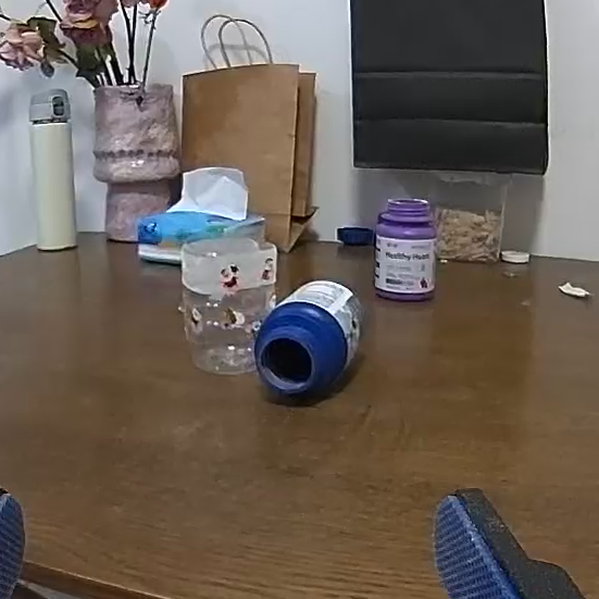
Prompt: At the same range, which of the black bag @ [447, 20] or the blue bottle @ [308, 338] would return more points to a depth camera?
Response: the black bag

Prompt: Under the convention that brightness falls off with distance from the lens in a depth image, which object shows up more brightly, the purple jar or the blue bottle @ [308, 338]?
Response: the blue bottle

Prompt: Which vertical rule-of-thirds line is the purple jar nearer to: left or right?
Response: right

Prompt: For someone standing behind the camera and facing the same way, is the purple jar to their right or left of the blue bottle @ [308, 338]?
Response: right

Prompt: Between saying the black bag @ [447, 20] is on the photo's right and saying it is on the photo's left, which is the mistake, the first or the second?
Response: the second

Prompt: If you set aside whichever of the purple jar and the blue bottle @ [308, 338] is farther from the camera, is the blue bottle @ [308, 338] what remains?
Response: yes

